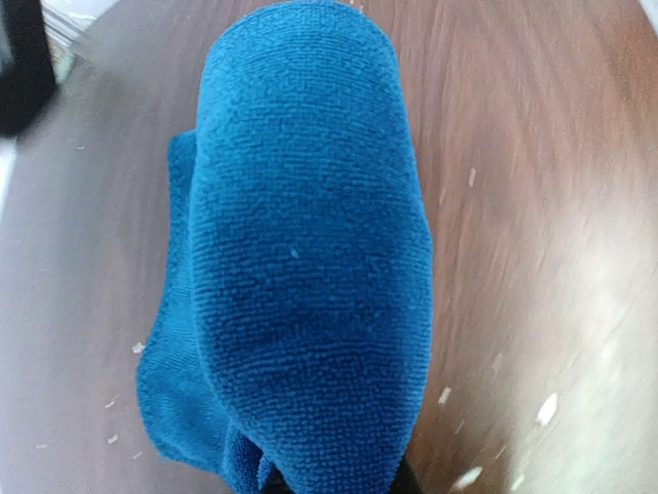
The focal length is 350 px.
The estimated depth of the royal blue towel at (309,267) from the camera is 0.06 m.
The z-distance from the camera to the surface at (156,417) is 0.11 m.
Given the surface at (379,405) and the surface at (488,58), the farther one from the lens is the surface at (488,58).
